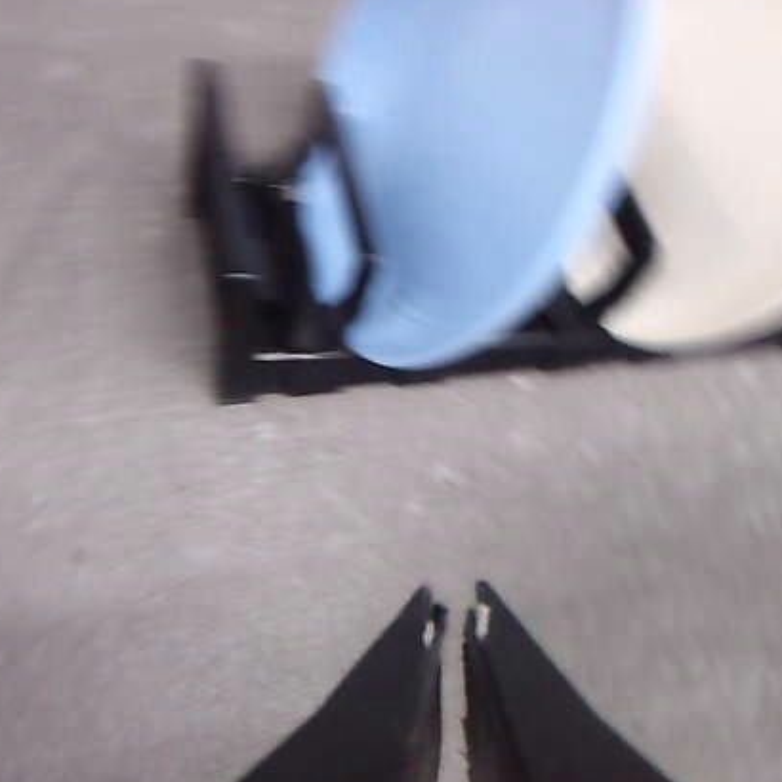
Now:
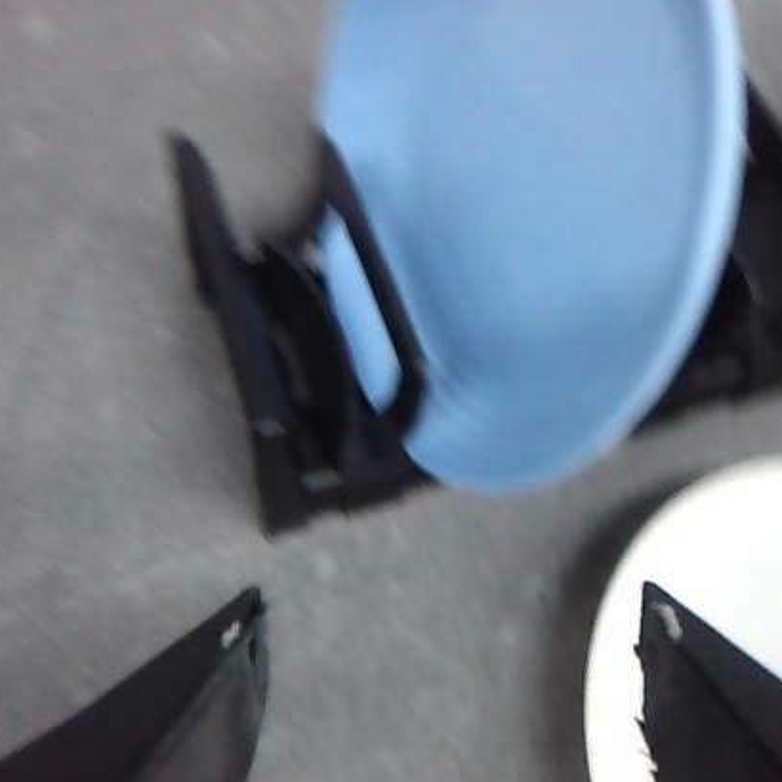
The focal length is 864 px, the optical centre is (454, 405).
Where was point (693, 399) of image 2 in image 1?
[597, 346]
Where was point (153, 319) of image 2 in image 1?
[143, 220]
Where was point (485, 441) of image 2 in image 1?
[415, 331]
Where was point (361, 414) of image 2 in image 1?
[316, 307]
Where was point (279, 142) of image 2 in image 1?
[272, 104]
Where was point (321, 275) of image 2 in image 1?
[294, 201]
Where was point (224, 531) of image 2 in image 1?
[181, 390]
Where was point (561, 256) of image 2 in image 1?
[494, 180]
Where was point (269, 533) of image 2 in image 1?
[220, 398]
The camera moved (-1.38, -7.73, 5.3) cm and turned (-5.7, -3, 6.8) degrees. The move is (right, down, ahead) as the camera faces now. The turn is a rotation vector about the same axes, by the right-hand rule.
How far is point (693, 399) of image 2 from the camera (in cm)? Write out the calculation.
In image 1: (597, 346)
Lens distortion: small
Corrected for the turn = (597, 346) rotated by (5.7, 3, -6.8) degrees = (633, 238)
Parallax in y = 238 − 399 = -161 px
Pixels from centre = 238 − 405 = -167 px
Depth = (focal length × move down − pixels from centre × move ahead) ÷ parallax = (864 × (-7.73) − (-167) × 5.3) ÷ (-161) = (-6678.72 − (-885.1)) ÷ (-161) = -5793.62 ÷ (-161) = 36.0 cm
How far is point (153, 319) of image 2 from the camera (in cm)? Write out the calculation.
In image 1: (143, 220)
Lens distortion: small
Corrected for the turn = (143, 220) rotated by (5.7, 3, -6.8) degrees = (161, 168)
Parallax in y = 168 − 319 = -151 px
Pixels from centre = 168 − 405 = -237 px
Depth = (focal length × move down − pixels from centre × move ahead) ÷ parallax = (864 × (-7.73) − (-237) × 5.3) ÷ (-151) = (-6678.72 − (-1256.1)) ÷ (-151) = -5422.62 ÷ (-151) = 35.9 cm
